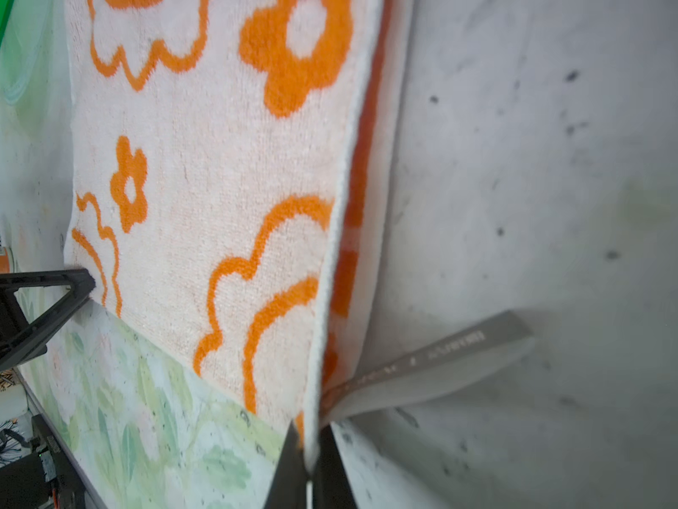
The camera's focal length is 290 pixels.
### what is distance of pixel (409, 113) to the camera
8.1 centimetres

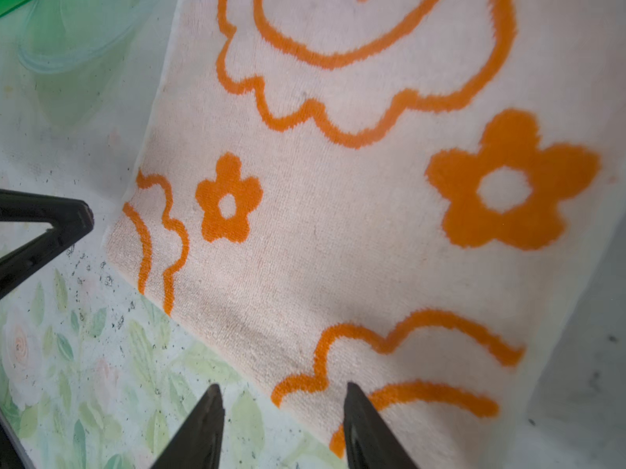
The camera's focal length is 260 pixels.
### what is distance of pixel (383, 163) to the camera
12.5 centimetres

